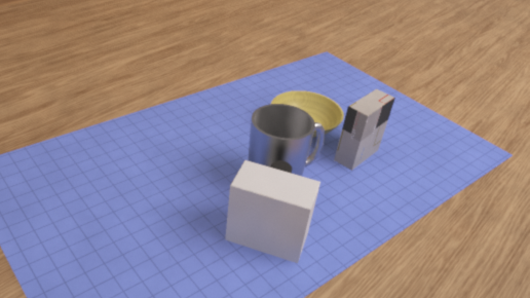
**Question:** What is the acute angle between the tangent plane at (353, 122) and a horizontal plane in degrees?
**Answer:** 90 deg

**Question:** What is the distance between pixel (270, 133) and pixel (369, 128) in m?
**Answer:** 0.13 meters

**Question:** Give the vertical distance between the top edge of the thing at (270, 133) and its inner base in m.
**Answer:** 0.09 meters

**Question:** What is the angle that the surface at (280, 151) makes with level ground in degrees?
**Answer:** 89 deg

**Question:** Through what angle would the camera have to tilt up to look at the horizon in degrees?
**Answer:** 37 deg

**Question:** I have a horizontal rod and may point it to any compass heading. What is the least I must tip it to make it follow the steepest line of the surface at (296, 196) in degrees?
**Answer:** 0 deg

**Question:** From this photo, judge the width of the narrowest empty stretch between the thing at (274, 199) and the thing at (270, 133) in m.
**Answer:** 0.03 meters

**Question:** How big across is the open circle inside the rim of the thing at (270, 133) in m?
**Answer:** 0.07 meters

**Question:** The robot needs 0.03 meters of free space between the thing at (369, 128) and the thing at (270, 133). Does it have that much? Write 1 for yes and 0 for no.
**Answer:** 1

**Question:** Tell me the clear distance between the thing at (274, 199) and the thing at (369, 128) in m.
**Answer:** 0.15 meters

